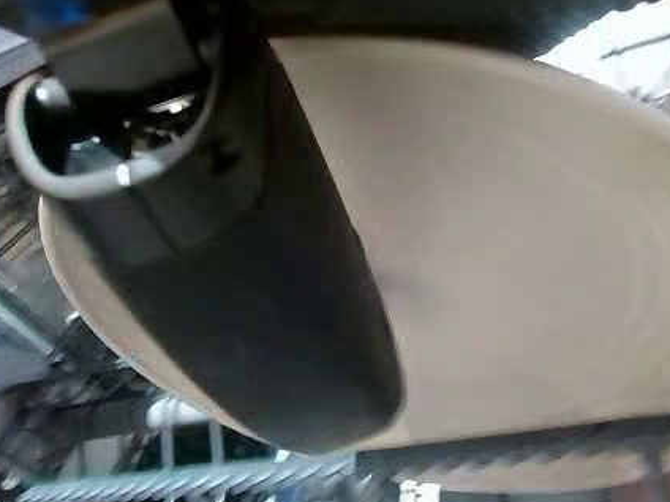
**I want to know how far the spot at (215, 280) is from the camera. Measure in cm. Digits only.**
6.2

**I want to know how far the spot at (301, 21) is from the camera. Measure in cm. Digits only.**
6.1

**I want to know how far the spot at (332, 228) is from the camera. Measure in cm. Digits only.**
7.0

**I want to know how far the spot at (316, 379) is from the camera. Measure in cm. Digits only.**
8.2

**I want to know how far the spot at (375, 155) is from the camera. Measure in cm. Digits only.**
9.1

